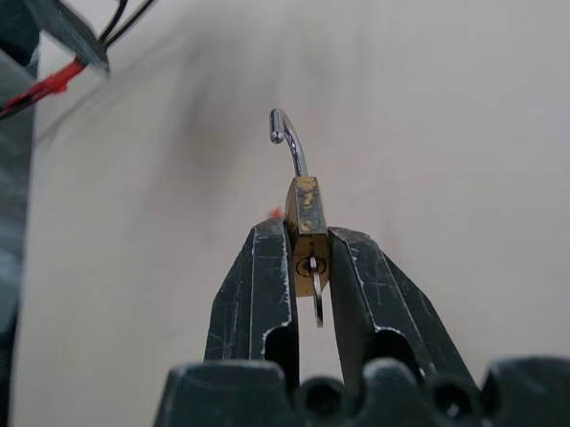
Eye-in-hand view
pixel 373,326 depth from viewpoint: 0.063 metres
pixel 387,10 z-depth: 0.254 metres
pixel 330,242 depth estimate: 0.095 metres
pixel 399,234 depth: 0.172 metres
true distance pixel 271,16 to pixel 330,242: 0.255 metres
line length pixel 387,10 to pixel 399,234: 0.168 metres
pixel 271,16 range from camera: 0.293 metres
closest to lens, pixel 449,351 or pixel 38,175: pixel 449,351
